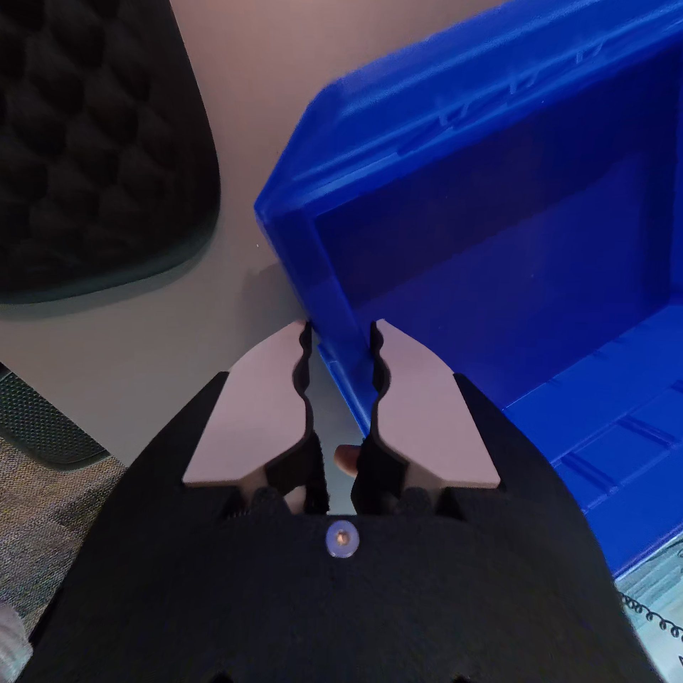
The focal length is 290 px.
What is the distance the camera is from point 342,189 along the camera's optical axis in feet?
0.384

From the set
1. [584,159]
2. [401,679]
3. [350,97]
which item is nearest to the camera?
[401,679]

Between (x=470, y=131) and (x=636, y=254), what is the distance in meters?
0.180

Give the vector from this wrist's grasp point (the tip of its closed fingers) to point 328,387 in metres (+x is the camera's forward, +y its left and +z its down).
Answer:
(0.033, 0.006, 0.037)

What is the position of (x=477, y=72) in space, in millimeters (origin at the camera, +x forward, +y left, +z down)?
(68, -32, -63)

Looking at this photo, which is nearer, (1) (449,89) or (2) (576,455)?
(1) (449,89)

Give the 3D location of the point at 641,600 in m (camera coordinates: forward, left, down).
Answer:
(2.280, -2.388, 2.062)

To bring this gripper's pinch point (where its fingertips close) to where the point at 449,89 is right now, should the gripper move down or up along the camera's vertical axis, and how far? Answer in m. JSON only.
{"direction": "up", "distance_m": 0.053}

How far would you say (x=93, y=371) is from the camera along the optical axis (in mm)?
138

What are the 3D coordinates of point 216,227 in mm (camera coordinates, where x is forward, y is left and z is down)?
(135, 59, -54)

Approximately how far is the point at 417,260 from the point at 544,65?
0.305 ft

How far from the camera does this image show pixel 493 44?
61 mm

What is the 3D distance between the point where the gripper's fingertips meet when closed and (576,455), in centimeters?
18.4

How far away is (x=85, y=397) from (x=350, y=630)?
161 millimetres

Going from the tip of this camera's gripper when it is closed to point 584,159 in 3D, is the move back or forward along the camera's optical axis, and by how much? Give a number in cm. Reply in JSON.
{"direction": "forward", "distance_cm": 3.2}

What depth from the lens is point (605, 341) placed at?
0.242 metres

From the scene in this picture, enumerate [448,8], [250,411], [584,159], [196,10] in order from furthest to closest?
[584,159], [448,8], [196,10], [250,411]

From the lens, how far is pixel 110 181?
0.345 feet

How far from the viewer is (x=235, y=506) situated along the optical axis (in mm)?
63

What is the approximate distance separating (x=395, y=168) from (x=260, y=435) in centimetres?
12.2

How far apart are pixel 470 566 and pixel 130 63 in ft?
0.554

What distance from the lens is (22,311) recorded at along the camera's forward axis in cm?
12.3

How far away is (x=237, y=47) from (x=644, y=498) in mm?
300

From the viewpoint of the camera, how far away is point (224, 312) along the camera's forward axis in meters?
0.147

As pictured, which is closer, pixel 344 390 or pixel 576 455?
pixel 344 390

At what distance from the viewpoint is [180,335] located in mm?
144

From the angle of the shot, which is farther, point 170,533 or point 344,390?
point 344,390
